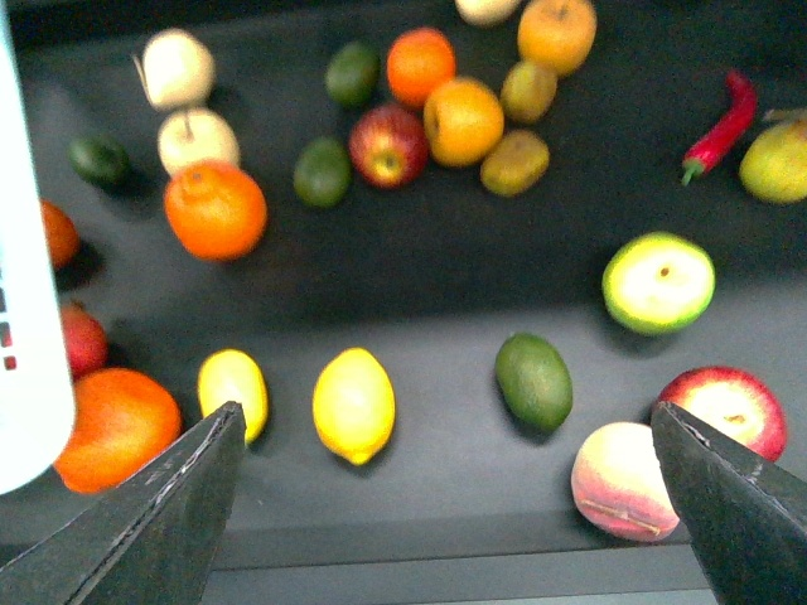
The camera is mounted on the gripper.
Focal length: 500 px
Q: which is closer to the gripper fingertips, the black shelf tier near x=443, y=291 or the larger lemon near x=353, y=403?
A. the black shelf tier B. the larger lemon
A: B
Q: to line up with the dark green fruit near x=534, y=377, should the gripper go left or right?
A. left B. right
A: B
